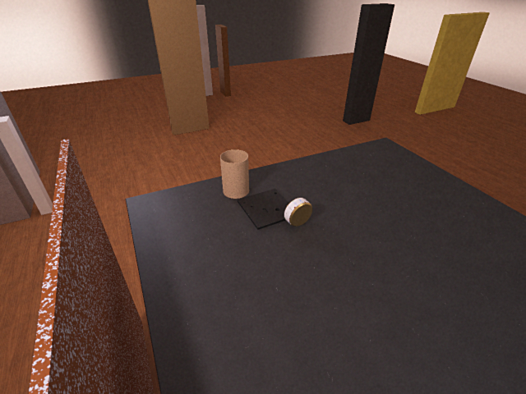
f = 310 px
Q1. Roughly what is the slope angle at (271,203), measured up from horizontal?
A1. 0 deg

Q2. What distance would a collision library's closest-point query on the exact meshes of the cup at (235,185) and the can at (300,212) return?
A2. 191 millimetres

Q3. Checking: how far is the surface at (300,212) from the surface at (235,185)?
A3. 247 millimetres

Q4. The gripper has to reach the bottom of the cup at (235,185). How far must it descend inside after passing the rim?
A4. 133 millimetres

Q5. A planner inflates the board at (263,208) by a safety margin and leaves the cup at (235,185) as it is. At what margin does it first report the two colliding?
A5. 13 millimetres

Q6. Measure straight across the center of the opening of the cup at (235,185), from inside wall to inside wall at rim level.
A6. 89 millimetres

